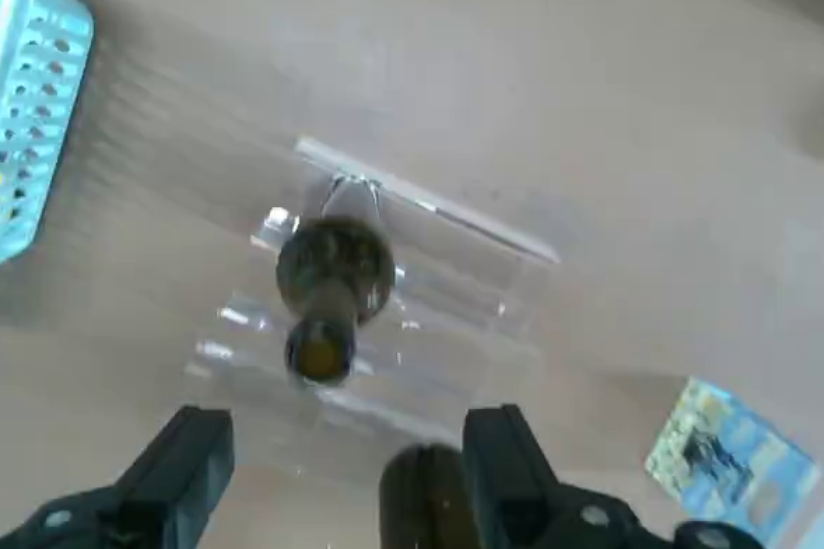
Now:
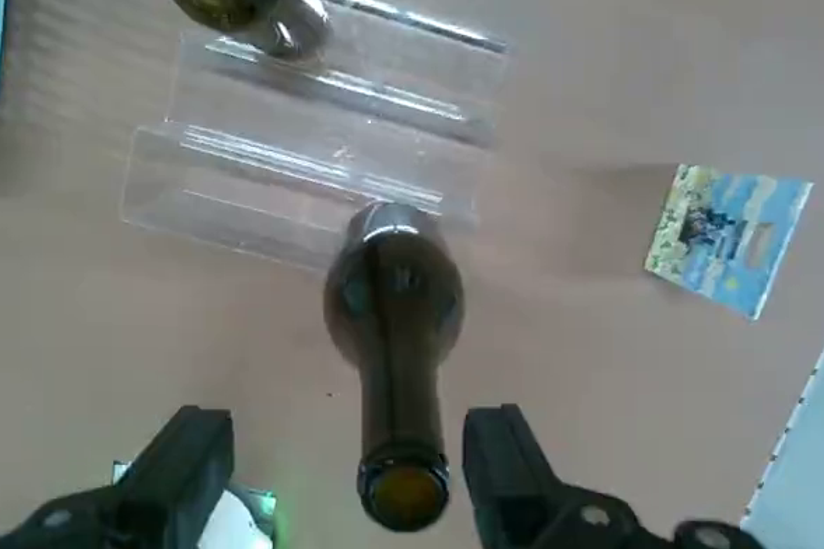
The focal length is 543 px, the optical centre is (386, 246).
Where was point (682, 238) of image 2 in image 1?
[684, 455]
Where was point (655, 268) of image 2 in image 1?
[654, 471]
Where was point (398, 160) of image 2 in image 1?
[430, 343]
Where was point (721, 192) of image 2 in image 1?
[729, 429]
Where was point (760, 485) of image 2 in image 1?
out of view
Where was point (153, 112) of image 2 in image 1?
[195, 268]
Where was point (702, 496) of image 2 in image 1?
out of view
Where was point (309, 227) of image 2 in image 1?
[334, 394]
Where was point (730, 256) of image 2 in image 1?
[733, 500]
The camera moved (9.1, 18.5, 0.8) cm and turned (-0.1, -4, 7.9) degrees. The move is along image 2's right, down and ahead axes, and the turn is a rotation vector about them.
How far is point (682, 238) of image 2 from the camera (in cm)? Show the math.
Match in image 1: (684, 455)
Lens distortion: small
Without the rotation = (684, 455) rotated by (0.1, 4, -7.9) degrees = (763, 416)
Disparity in y = 416 - 238 = 178 px
Pixels from centre = 416 - 246 = 170 px
Depth = (focal length × move down - pixels from centre × move ahead) / disparity = (543 × 18.5 - 170 × 0.8) / 178 = (10045.5 - 136) / 178 = 9909.5 / 178 = 55.7 cm
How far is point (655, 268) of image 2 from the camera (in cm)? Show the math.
Match in image 1: (654, 471)
Lens distortion: small
Without the rotation = (654, 471) rotated by (0.1, 4, -7.9) degrees = (733, 436)
Disparity in y = 436 - 268 = 168 px
Pixels from centre = 436 - 246 = 190 px
Depth = (focal length × move down - pixels from centre × move ahead) / disparity = (543 × 18.5 - 190 × 0.8) / 168 = (10045.5 - 152) / 168 = 9893.5 / 168 = 58.9 cm
